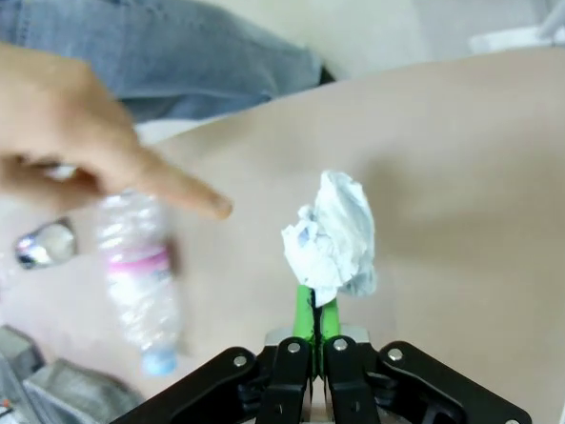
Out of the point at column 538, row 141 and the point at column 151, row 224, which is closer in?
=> point at column 538, row 141
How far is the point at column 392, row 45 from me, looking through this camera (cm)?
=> 96
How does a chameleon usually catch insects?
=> It shoots out its long, sticky tongue to grab them.
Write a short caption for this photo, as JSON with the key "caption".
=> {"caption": "A gripper with green tips at a crumpled white item while a hand points nearby"}
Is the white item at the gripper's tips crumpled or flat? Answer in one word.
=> Crumpled
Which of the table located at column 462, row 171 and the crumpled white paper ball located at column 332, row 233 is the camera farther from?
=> table
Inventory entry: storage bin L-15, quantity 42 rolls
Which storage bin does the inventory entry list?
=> Bin L-15
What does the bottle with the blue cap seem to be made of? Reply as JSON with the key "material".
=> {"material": "clear plastic"}
